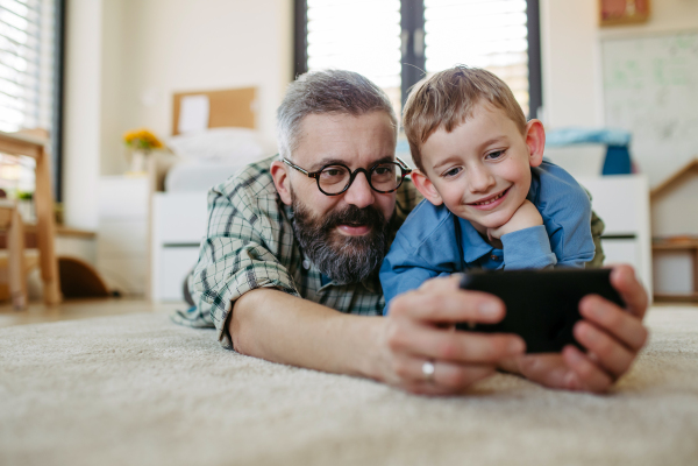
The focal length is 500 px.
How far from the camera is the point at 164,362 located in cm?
77

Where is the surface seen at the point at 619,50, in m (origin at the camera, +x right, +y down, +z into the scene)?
(1.83, -1.23, 3.40)

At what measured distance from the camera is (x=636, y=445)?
0.39m

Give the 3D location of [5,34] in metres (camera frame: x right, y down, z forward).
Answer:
(-2.28, -1.32, 3.34)

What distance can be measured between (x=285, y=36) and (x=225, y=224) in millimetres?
3392

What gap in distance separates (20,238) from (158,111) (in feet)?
7.48

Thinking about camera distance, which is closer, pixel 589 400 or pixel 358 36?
pixel 589 400

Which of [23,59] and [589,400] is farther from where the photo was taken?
[23,59]

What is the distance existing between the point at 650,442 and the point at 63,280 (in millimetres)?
3519

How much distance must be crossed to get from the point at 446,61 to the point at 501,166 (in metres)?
3.28

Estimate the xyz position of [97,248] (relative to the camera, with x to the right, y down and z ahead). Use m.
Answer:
(-1.75, 0.11, 3.50)

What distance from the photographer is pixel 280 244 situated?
103 centimetres

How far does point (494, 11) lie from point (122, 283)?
3.27 metres

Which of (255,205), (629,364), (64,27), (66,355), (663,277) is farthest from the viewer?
(64,27)

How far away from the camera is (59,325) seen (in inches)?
53.1

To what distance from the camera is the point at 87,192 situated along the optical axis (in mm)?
3807

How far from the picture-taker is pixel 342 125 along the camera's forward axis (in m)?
0.95

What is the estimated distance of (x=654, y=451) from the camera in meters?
0.38

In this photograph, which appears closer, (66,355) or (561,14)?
(66,355)

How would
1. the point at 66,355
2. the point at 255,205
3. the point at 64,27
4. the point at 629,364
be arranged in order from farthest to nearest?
the point at 64,27 → the point at 255,205 → the point at 66,355 → the point at 629,364

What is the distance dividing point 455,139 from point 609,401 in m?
0.47

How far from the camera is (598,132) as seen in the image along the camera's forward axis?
2340 millimetres

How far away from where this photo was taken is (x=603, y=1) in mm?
3275
